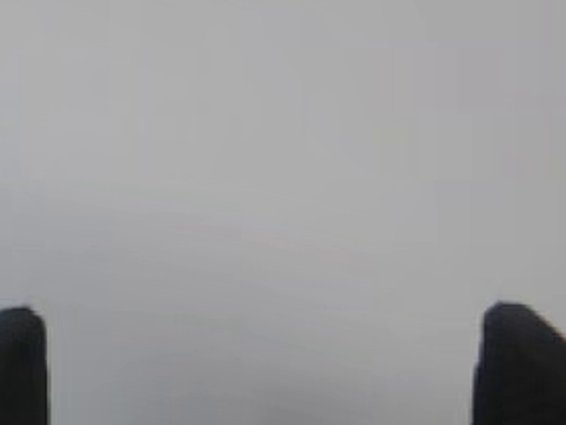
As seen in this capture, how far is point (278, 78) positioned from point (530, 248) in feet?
0.394

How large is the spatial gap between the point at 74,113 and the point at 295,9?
0.095 metres

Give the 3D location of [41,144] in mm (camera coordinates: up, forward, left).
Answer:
(26, 377, 91)

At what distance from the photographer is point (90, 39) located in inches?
14.90

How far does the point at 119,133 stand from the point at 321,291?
9.9 cm

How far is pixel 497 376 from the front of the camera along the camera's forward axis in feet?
0.366

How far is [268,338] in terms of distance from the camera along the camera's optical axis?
392mm

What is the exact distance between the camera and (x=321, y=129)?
39.3 centimetres

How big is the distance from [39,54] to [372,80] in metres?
0.130

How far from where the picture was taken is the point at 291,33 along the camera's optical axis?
1.278 feet

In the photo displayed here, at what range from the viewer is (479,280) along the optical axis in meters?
0.404

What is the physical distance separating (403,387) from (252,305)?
0.219ft

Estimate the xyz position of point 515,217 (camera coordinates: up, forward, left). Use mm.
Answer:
(-2, 405, -92)

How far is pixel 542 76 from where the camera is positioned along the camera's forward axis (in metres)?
0.405

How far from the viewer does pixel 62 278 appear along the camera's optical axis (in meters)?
0.380

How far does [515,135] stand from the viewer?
40.4cm

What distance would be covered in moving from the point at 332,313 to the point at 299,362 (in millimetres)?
22

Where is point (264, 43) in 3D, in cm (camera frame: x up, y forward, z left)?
(6.6, 38.8, 0.7)
